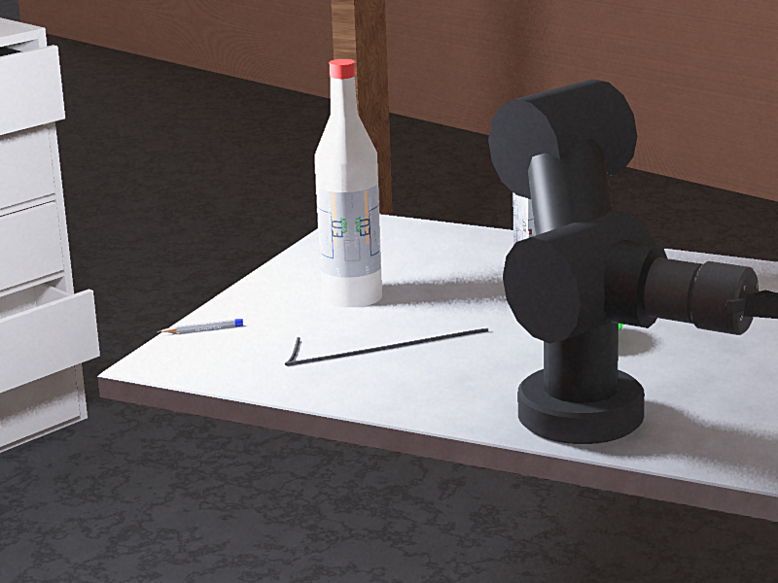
**Question:** How distant is the bottle seen at [347, 200] from the pencil seen at [204, 325]?
**Answer:** That's roughly 0.23 m.

**Question:** From the camera's point of view, which is nearer: the point at [579, 77] or the bottle seen at [347, 200]?
**Answer:** It looks like the bottle seen at [347, 200] is nearer.

**Question:** distance from camera to the point at [349, 214]?
**Answer:** Depth: 2.03 m.

**Question:** depth of the point at [439, 307]
**Answer:** 2.06 m from the camera.

**Question:** I need the actual distance from the point at [677, 192] to the point at [439, 307], not the on-screen one.
**Answer:** About 2.50 m.

**Question:** What distance separates the pencil seen at [204, 325] from the camera?
**Answer:** 2.02 m.

**Question:** What's the distance to the point at [584, 271] from the camera position?
**Answer:** About 1.50 m.

**Question:** In three-dimensional space, how far apart are the point at [284, 526] and the point at [349, 214]?
**Answer:** roughly 0.96 m

